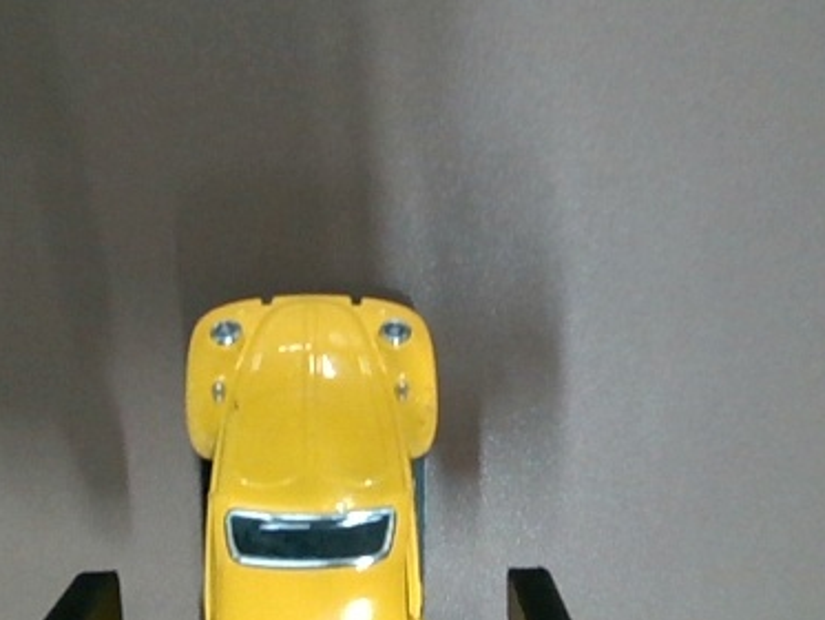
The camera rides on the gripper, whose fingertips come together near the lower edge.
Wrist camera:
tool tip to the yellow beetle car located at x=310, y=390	48 mm.
